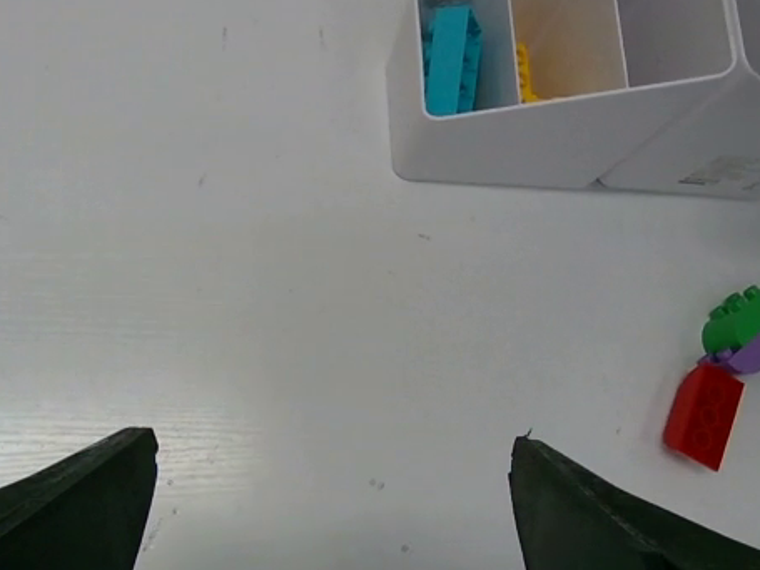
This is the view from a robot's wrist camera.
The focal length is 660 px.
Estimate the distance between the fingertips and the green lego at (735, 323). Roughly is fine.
It's 38 cm.
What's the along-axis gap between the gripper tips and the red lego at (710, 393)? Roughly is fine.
Still 18 cm.
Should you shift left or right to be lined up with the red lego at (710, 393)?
Going by the photo, right.
